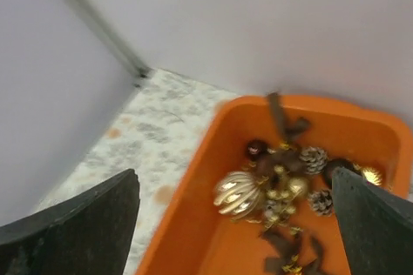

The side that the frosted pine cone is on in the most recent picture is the right.
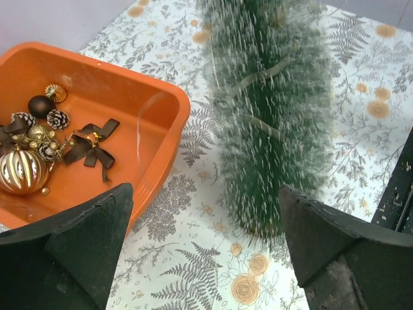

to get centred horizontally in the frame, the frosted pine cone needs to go right.
